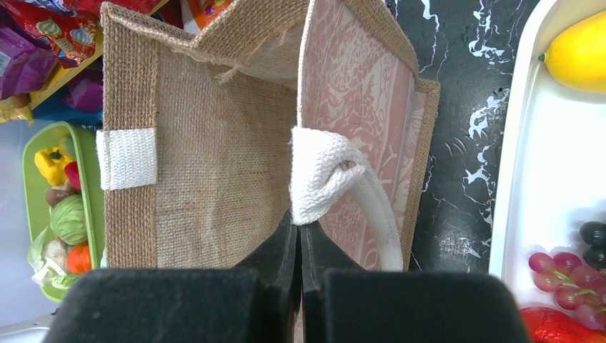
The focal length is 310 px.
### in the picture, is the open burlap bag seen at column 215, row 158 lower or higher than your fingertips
higher

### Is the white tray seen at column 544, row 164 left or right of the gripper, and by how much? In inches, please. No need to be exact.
right 8 in

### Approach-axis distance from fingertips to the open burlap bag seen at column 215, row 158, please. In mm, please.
53 mm

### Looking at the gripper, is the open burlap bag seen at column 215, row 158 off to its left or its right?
left

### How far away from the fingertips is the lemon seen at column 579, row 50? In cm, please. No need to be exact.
24 cm

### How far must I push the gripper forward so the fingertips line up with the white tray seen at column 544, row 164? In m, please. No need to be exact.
0.10 m

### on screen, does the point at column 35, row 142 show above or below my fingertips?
above

